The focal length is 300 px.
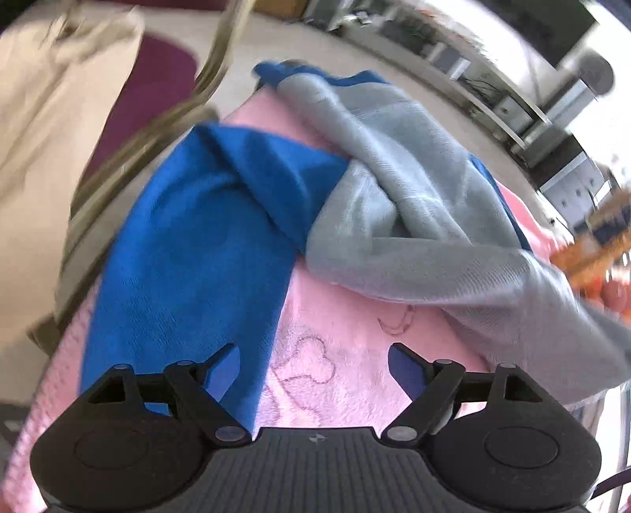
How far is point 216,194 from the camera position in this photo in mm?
210

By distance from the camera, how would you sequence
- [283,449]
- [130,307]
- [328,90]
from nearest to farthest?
[283,449] < [130,307] < [328,90]

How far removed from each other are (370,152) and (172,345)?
0.228 m

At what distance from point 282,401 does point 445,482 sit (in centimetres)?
13.9

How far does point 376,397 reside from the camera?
0.638 feet

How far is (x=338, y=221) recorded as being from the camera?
20.8 centimetres

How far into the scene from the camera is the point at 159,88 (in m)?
0.214

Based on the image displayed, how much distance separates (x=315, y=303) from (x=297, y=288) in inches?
0.67

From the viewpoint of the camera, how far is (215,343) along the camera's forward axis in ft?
0.549

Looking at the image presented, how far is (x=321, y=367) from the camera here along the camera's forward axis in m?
0.192

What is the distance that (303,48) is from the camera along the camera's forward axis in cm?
133.9

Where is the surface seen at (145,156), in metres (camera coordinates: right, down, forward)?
(-0.148, -0.104, 0.203)

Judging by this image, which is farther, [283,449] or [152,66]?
[152,66]

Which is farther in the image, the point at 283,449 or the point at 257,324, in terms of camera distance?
the point at 257,324

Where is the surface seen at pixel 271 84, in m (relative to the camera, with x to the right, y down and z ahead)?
(-0.058, -0.238, 0.300)

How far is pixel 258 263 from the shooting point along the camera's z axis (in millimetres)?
201

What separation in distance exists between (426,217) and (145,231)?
0.755 feet
